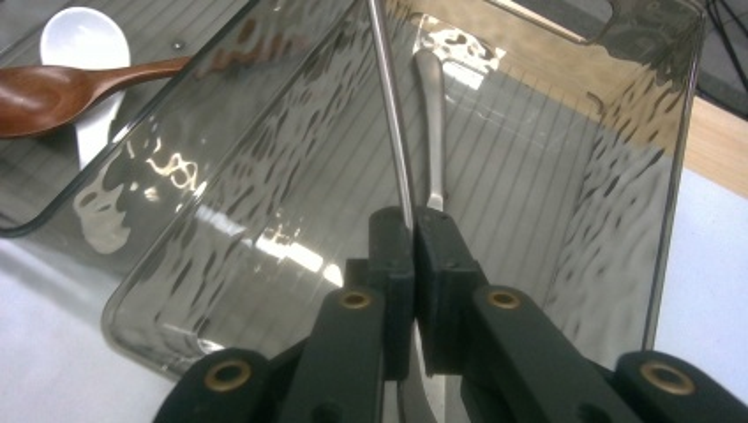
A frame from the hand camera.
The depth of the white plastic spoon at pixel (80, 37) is 20.1 cm.
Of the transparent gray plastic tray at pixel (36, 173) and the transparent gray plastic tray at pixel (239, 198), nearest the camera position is the transparent gray plastic tray at pixel (239, 198).
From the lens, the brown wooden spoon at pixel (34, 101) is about 17.7 cm away.
